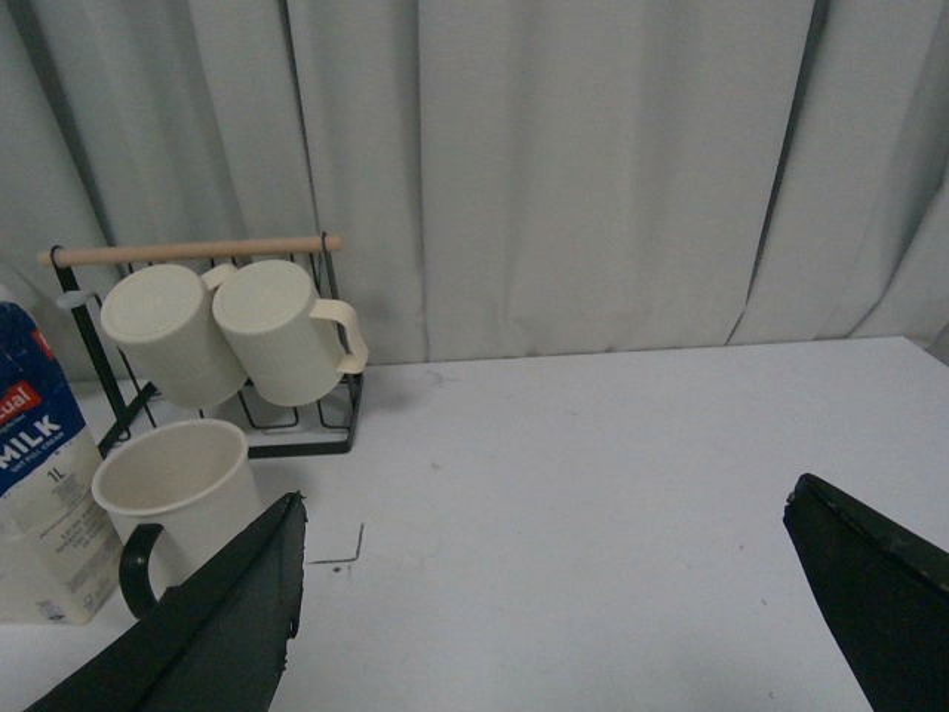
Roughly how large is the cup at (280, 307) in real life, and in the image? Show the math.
True size ≈ 11.7 cm
Edge pixels: (254, 263), (329, 391)
Size in the image = √((329 - 254)² + (391 - 263)²) = 148 px
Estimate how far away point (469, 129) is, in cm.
48.9
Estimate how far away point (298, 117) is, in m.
0.474
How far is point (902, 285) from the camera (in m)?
0.627
